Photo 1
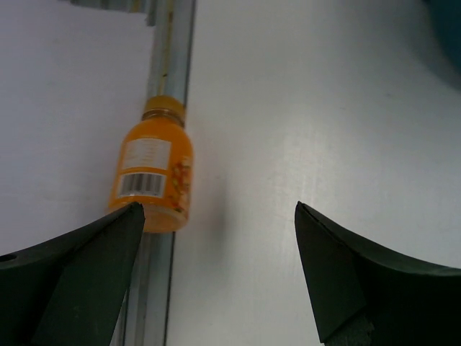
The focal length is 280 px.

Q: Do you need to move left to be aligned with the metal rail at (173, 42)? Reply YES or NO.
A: YES
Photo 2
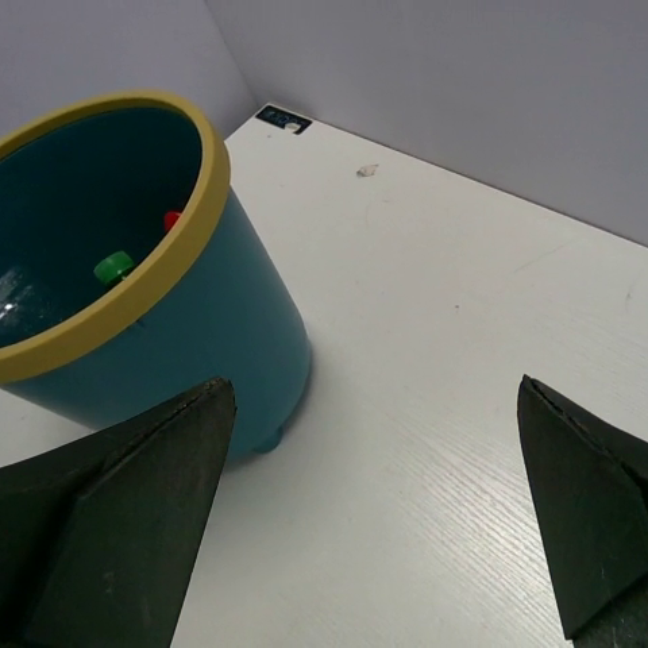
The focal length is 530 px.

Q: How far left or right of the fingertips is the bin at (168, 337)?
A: Should be 0.145m to the left.
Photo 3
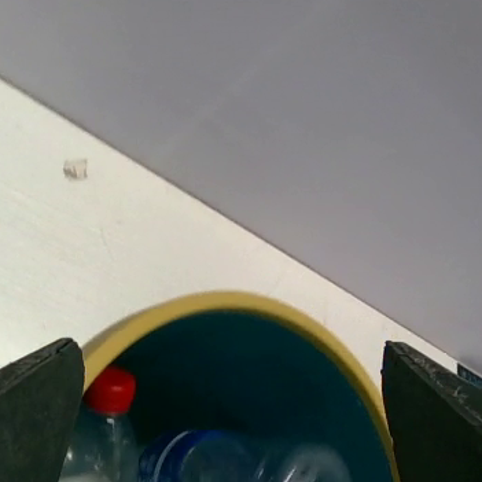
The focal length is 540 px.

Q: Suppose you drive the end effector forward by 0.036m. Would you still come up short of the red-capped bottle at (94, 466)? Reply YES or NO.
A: YES
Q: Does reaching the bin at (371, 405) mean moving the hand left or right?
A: The bin at (371, 405)? right.
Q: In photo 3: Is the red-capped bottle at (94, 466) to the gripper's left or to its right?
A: Confirmed: left.
